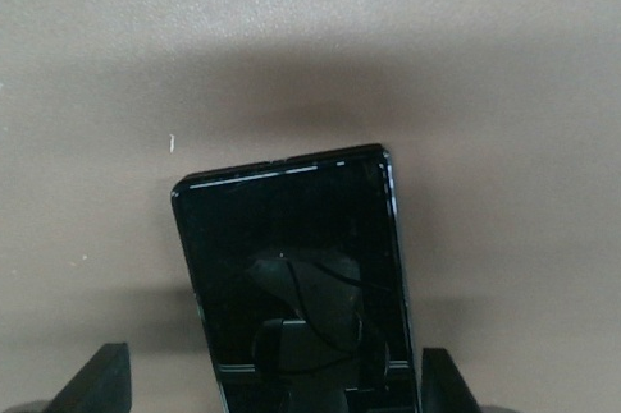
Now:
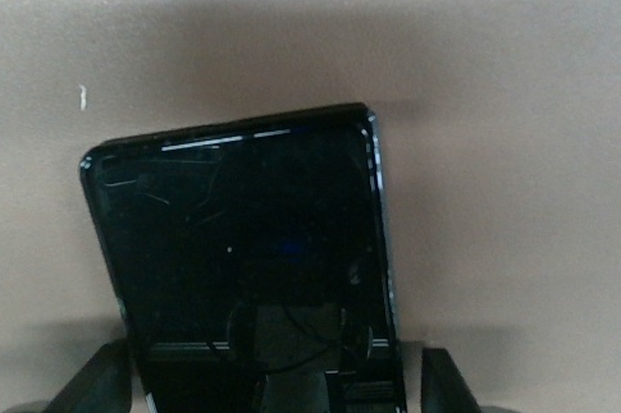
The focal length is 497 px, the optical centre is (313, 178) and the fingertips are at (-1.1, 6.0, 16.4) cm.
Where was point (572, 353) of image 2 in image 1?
[548, 334]
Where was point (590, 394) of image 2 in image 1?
[566, 370]
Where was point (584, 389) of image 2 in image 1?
[559, 365]
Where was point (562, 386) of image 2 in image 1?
[540, 362]
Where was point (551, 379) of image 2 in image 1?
[529, 355]
